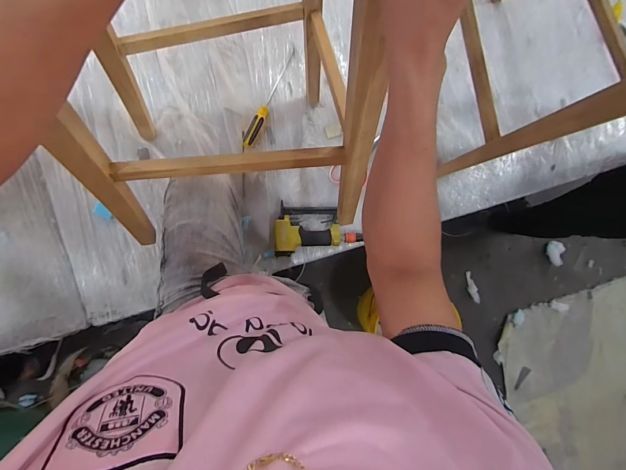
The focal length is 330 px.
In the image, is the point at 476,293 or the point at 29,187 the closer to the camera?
the point at 29,187

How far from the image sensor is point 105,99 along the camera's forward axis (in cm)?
80.0

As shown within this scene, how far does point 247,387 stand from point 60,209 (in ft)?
2.678

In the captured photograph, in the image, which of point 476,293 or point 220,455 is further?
point 476,293

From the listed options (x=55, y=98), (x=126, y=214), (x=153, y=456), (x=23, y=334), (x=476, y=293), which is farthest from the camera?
(x=476, y=293)

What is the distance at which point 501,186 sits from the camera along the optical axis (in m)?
0.923

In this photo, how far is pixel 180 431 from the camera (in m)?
0.203

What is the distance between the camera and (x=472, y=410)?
0.235 meters

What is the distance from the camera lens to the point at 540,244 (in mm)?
1566

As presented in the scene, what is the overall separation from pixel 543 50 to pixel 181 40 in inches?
38.16

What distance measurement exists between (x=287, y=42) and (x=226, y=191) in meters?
0.450

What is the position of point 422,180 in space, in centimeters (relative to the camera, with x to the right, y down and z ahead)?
(10.4, -5.2, 31.2)

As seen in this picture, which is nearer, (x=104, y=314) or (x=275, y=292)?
(x=275, y=292)

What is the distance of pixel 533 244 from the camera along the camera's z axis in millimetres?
1566

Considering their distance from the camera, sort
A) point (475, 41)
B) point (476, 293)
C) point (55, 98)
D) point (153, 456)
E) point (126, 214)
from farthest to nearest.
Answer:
point (476, 293) → point (475, 41) → point (126, 214) → point (55, 98) → point (153, 456)

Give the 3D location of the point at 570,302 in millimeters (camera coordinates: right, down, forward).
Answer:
(1253, 326, 1602)

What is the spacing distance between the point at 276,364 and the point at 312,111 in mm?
740

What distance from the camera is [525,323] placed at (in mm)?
1576

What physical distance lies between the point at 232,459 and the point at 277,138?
768mm

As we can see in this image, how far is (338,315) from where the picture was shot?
1475mm

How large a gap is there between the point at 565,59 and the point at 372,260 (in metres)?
0.993

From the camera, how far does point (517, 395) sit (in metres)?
1.612

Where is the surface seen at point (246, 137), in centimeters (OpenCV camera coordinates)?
(-16.9, -24.7, 83.3)
